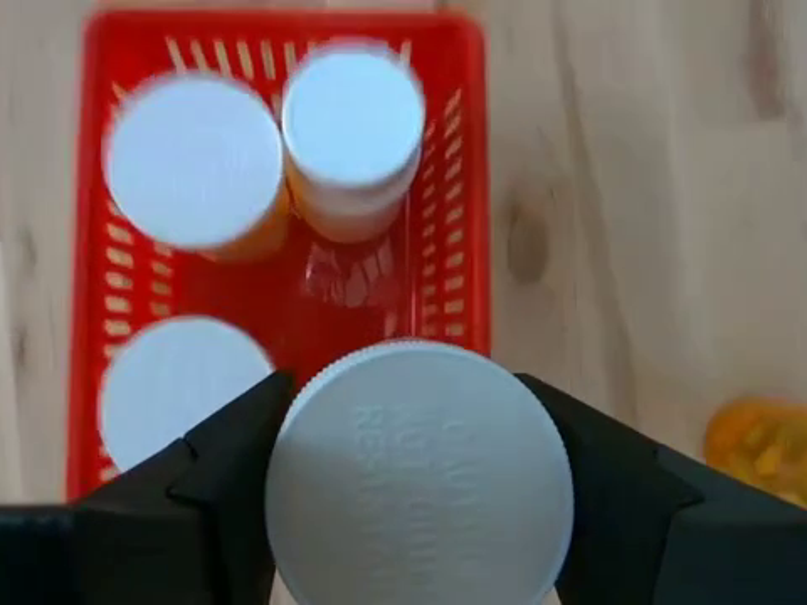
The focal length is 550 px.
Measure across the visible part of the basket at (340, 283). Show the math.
Actual size ~ 11.2 cm
Opposite edges: (75, 253), (487, 257)
Size in pixels = sqrt((487 - 75)**2 + (257 - 253)**2) = 412 px
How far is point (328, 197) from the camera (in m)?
0.147
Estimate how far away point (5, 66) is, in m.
0.207
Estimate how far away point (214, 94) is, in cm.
13.9
